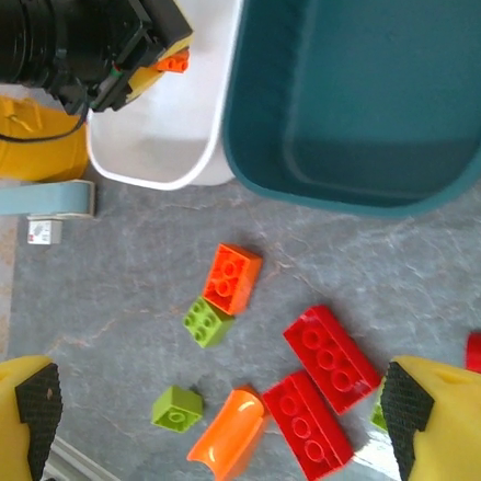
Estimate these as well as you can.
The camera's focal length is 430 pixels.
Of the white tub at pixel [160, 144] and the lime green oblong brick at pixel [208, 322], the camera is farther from the white tub.
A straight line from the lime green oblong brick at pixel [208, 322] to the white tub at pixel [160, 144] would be 7 in long.
